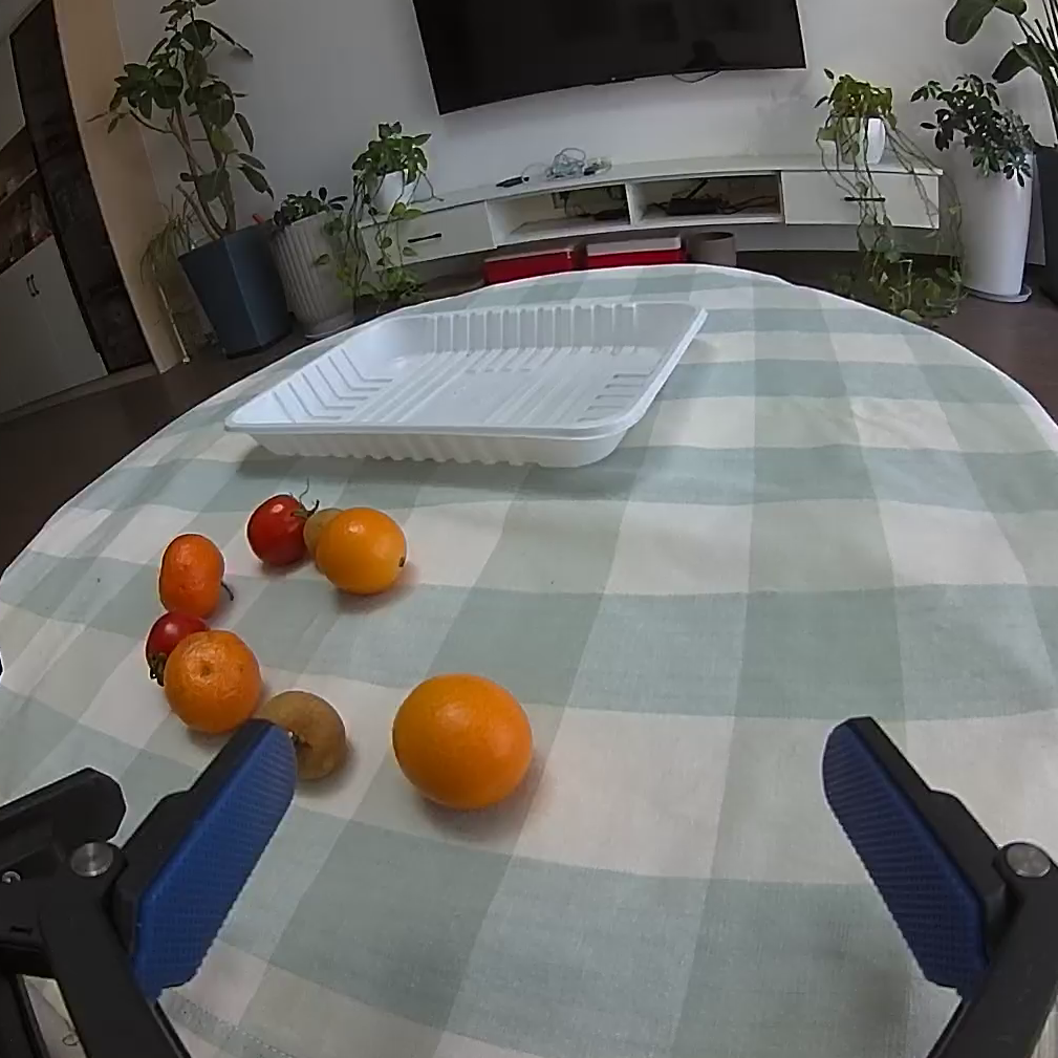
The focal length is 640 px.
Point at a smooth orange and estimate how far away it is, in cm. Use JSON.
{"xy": [359, 547], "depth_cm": 24.4}
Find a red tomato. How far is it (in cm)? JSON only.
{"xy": [173, 628], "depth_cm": 22.3}
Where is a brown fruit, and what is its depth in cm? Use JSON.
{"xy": [306, 718], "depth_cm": 18.1}
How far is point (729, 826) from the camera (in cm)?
15.2
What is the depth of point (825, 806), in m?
0.149
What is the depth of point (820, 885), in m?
0.132
